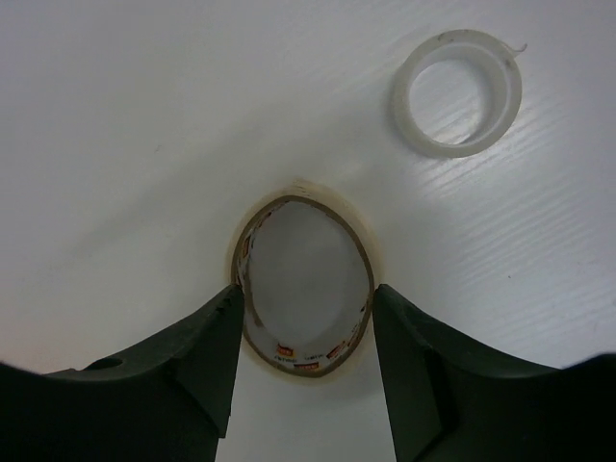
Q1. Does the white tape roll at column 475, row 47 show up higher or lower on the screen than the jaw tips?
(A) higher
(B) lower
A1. A

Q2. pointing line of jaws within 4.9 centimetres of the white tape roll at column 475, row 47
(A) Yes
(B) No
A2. B

